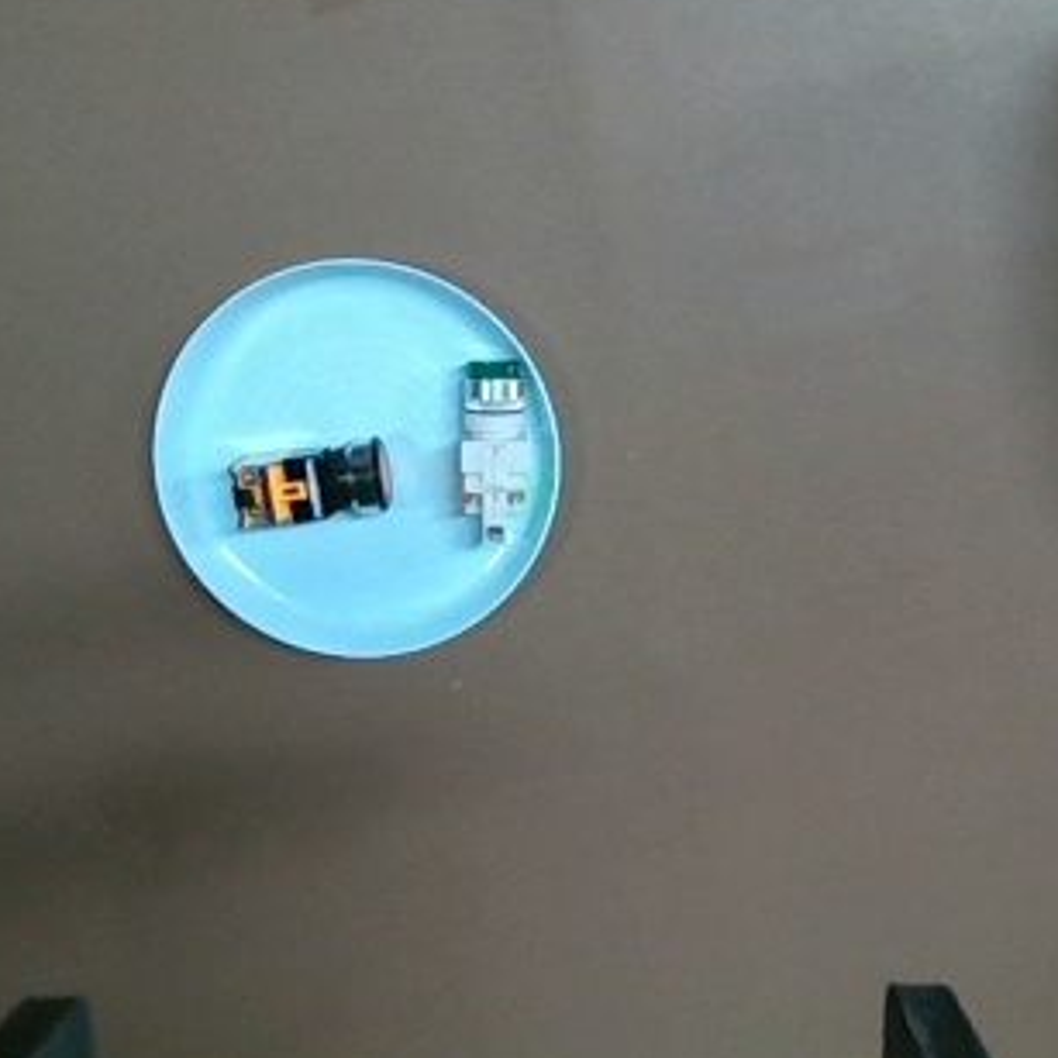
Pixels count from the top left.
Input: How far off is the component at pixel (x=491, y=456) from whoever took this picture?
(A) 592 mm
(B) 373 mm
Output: (A) 592 mm
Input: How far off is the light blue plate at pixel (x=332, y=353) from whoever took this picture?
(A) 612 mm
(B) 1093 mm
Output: (A) 612 mm
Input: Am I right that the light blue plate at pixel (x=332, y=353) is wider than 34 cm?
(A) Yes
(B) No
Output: (B) No
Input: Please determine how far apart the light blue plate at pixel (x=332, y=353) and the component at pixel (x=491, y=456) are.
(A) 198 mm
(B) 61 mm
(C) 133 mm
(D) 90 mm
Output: (D) 90 mm
